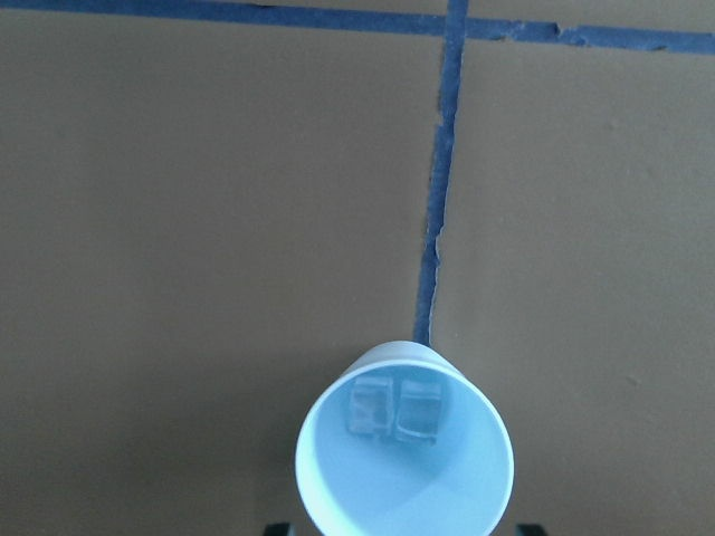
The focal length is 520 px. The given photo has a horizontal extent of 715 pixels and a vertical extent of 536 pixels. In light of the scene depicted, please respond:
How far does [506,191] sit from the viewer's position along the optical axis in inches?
9.97

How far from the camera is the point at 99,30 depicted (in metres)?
0.262

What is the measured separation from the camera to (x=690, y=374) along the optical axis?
9.97 inches

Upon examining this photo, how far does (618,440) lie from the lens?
258 millimetres

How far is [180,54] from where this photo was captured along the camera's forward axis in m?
0.260

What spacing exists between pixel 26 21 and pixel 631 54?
30.2cm

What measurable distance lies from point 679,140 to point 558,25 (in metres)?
0.080

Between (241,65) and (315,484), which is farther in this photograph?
(241,65)

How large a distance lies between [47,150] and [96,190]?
3.3 cm

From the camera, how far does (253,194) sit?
262mm

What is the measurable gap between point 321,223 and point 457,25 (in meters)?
0.117

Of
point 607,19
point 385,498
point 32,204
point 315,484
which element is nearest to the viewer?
point 315,484

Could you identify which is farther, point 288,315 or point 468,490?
point 288,315

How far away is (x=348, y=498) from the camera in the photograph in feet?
0.697

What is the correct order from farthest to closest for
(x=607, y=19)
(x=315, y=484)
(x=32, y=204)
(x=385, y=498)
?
1. (x=32, y=204)
2. (x=607, y=19)
3. (x=385, y=498)
4. (x=315, y=484)

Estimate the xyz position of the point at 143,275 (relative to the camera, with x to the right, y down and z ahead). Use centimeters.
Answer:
(-11.2, 0.5, 26.9)

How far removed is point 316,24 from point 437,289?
0.144m

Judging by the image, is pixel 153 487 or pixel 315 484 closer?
pixel 315 484

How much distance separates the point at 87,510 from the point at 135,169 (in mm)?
187

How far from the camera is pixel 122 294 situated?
271mm

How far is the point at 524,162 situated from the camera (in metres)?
0.252

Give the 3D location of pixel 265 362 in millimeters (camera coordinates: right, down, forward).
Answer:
(-48, 50, 268)

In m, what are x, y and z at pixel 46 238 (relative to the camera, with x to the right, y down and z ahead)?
(-0.164, -0.015, 0.271)
